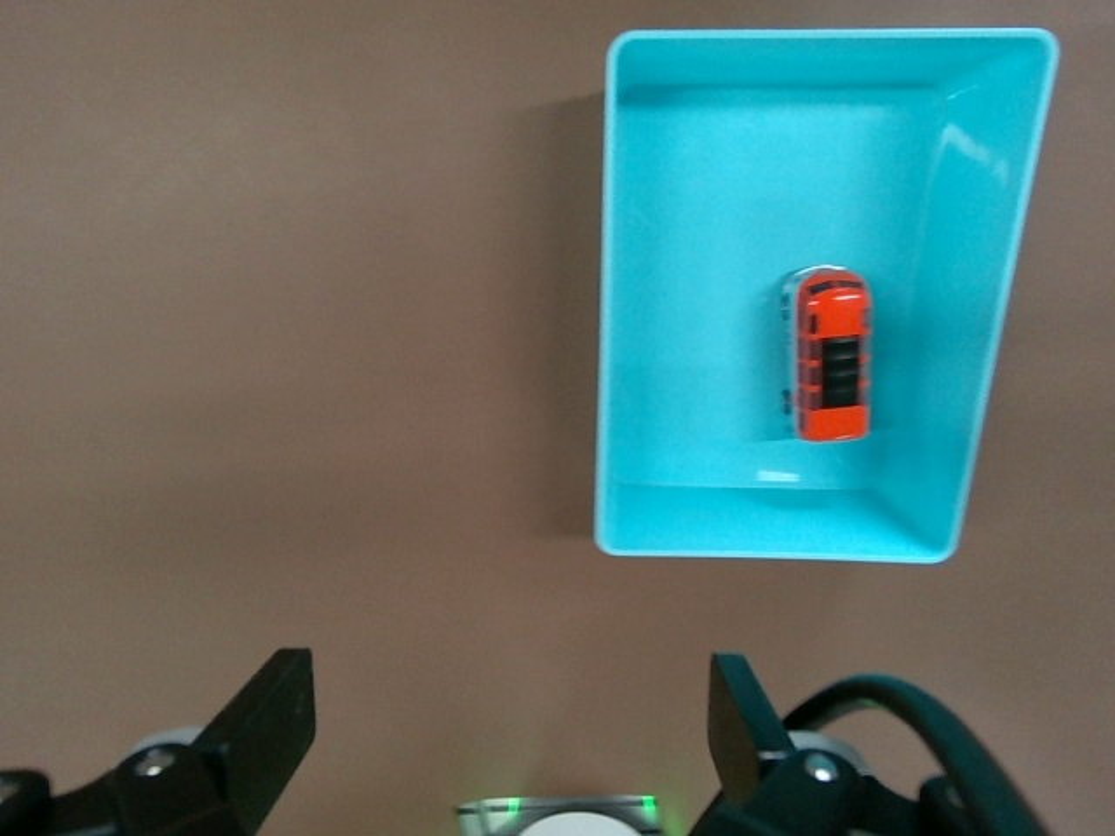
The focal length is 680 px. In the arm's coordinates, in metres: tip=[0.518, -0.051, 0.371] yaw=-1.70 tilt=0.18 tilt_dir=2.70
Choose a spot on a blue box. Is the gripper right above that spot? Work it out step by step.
Blue box: at (769, 155)
Spot straight below the gripper: (568, 362)
Error right in the picture ≈ 0.141 m
Error up in the picture ≈ 0.148 m
Picture right, in the arm's axes = (cos(yaw), sin(yaw)) = (cos(-1.70), sin(-1.70)) = (-0.129, -0.992)
Picture up, in the arm's axes = (-sin(yaw), cos(yaw)) = (0.992, -0.129)
Move = error right · picture right + error up · picture up = 0.141 · (-0.129, -0.992) + 0.148 · (0.992, -0.129) = (0.129, -0.159) m
Target = tip + move = (0.518, -0.051) + (0.129, -0.159) = (0.647, -0.210) m
Length of the move = √(0.129² + (-0.159)²) = 0.205 m
Lined up (within 0.02 m)? 0.205 ≥ 0.02, so no
